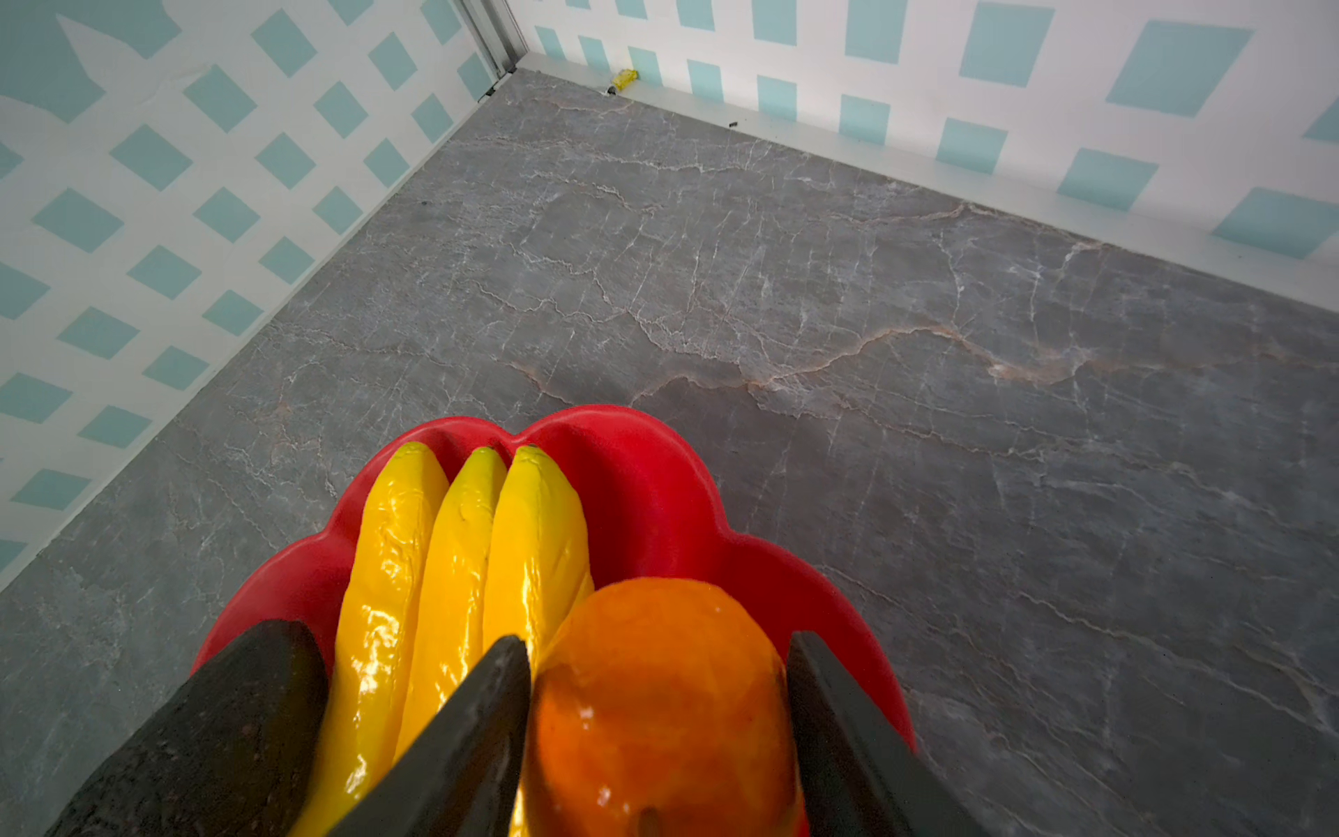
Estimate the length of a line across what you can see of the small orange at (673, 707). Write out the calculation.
Real size ≈ 4.4 cm
Endpoints: (531, 707), (787, 707)
Size in the image = 787 − 531 = 256 px
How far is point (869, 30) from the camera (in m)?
0.239
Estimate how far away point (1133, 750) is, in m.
0.134
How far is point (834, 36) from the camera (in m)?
0.253
